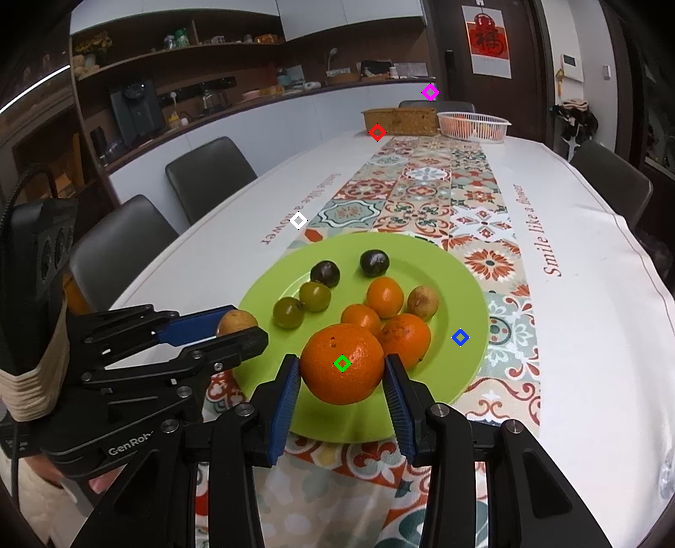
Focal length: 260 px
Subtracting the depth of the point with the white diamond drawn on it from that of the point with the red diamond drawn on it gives 41.5 cm.
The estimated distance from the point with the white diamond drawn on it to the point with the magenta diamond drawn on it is 165.2 cm.
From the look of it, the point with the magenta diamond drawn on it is 129.5 cm from the camera.
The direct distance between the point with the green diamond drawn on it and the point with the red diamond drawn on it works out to 93.2 cm.
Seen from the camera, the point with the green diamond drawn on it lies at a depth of 10.3 cm.
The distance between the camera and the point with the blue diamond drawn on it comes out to 17.7 cm.
